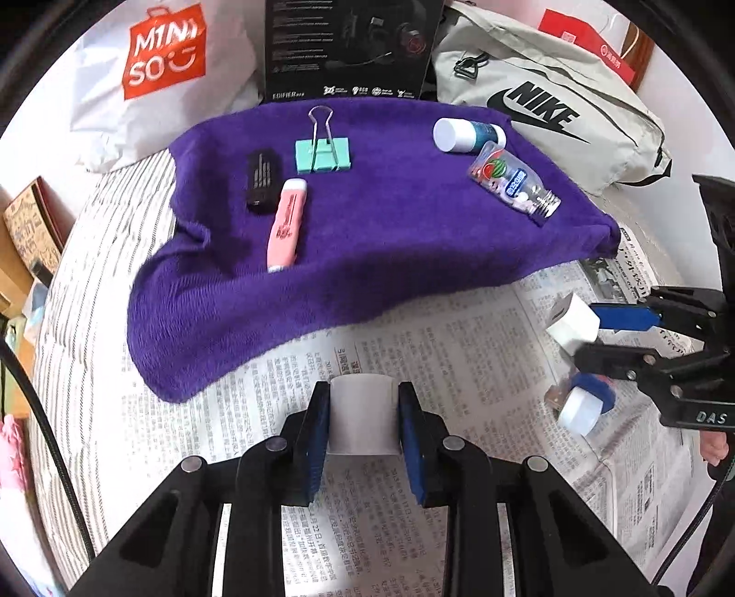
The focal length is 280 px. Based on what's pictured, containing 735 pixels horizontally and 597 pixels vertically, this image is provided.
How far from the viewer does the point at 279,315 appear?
12.0 cm

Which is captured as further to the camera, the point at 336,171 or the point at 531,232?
the point at 336,171

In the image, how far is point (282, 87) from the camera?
25.1 cm

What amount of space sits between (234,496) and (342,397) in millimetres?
57

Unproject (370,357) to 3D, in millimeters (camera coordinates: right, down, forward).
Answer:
(3, 19, 139)

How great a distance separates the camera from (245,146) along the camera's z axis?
0.195 metres

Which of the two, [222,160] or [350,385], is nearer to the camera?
[350,385]

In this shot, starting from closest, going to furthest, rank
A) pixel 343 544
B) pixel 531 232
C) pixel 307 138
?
pixel 343 544 < pixel 531 232 < pixel 307 138

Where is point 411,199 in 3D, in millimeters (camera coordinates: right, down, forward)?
(35, -87, 191)

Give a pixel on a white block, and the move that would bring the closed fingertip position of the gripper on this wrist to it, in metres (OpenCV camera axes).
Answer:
(360, 420), offset (-0.001, 0.002, -0.032)

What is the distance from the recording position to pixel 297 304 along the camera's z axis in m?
0.120

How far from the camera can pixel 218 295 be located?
10.3 centimetres

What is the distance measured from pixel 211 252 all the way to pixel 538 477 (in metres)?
0.164

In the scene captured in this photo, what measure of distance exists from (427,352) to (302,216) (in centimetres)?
11.4

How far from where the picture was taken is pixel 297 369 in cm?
13.2

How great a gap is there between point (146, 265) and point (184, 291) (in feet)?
0.093

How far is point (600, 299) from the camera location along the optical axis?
182 millimetres

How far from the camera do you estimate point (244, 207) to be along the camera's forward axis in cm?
17.1
